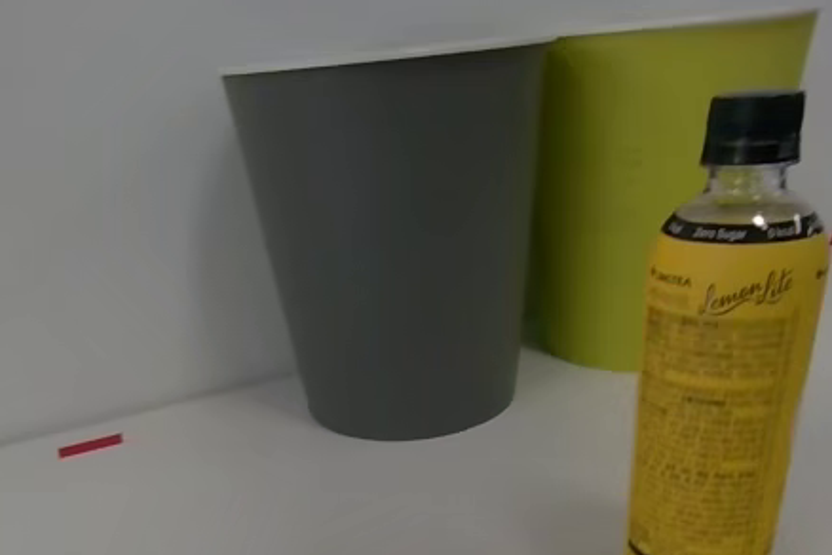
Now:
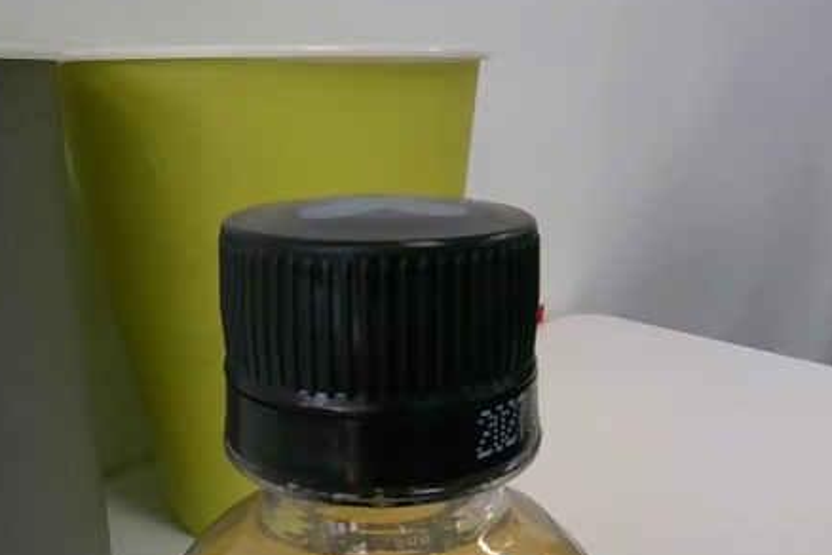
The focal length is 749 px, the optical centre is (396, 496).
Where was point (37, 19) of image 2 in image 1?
[507, 12]
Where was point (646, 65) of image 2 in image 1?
out of view
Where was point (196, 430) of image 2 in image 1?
[582, 279]
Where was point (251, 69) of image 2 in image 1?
[662, 37]
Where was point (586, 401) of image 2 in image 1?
out of view
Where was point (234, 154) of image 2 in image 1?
[642, 91]
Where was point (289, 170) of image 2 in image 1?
[676, 99]
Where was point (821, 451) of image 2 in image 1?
out of view
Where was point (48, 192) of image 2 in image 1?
[541, 117]
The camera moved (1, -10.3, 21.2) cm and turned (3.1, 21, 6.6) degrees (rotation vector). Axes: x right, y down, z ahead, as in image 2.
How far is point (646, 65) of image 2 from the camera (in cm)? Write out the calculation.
Match in image 1: out of view, so can't triangulate
Depth by eye ≈ 69.1 cm
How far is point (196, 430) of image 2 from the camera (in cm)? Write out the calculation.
Match in image 1: (582, 279)
Lens distortion: small
Corrected for the turn = (582, 279) rotated by (-3.1, -21, -6.6) degrees = (280, 322)
Shift in y = 322 − 430 = -108 px
Pixels from centre = 322 − 496 = -174 px
Depth = (focal length × move down − pixels from centre × move ahead) / shift = (749 × (-10.3) − (-174) × 21.2) / (-108) = (-7714.7 − (-3688.8)) / (-108) = -4025.9 / (-108) = 37.3 cm
